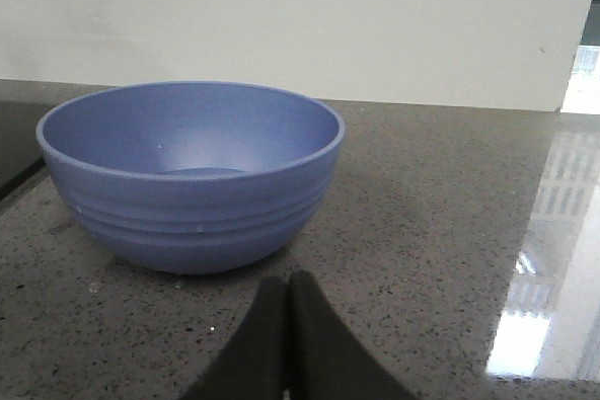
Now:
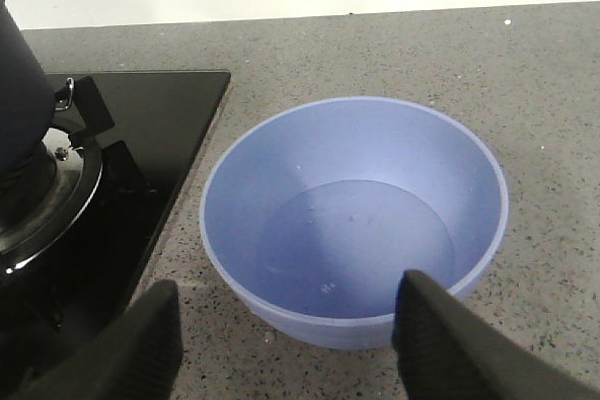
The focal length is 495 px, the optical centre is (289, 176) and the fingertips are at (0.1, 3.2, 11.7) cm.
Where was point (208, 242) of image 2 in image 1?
[48, 145]
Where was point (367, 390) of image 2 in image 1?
[199, 326]
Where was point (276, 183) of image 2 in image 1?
[132, 155]
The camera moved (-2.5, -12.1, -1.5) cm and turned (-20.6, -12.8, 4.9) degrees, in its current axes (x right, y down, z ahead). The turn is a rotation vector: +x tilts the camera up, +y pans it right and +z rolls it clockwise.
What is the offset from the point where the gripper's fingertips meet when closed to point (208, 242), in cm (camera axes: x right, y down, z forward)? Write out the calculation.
In image 1: (48, 145)
Lens distortion: small
Corrected for the turn = (48, 145) rotated by (20.6, 12.8, -4.9) degrees = (151, -19)
Shift in y = -19 − 242 = -261 px
Pixels from centre = -19 − 176 = -195 px
Depth = (focal length × move down − pixels from centre × move ahead) ÷ shift = (495 × (-12.1) − (-195) × (-1.5)) ÷ (-261) = (-5989.5 − 292.5) ÷ (-261) = -6282 ÷ (-261) = 24.1 cm
Right of the camera = (x − centre x) × depth ÷ focal length = (208 − 289) × 24.1 ÷ 495 = -3.9 cm
Down from the camera = (y − centre y) × depth ÷ focal length = (242 − 176) × 24.1 ÷ 495 = 3.2 cm
From the fingertips = (right, down, depth) − fingertips = (-3.9, 3.2, 24.1) − (0.1, 3.2, 11.7) = (-4.0, 0.0, 12.4) cm
If I closed now, would that point be between the fingertips? no
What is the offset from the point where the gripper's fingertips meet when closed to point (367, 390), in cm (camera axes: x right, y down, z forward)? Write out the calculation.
In image 1: (199, 326)
Lens distortion: small
Corrected for the turn = (199, 326) rotated by (20.6, 12.8, -4.9) degrees = (318, 144)
Shift in y = 144 − 390 = -246 px
Pixels from centre = 144 − 176 = -32 px
Depth = (focal length × move down − pixels from centre × move ahead) ÷ shift = (495 × (-12.1) − (-32) × (-1.5)) ÷ (-246) = (-5989.5 − 48) ÷ (-246) = -6037.5 ÷ (-246) = 24.5 cm
Right of the camera ≈ 3.8 cm
Down from the camera ≈ 10.5 cm
From the fingertips = (right, down, depth) − fingertips = (3.8, 10.5, 24.5) − (0.1, 3.2, 11.7) = (3.7, 7.3, 12.8) cm
If I closed now, would that point be between the fingertips? no
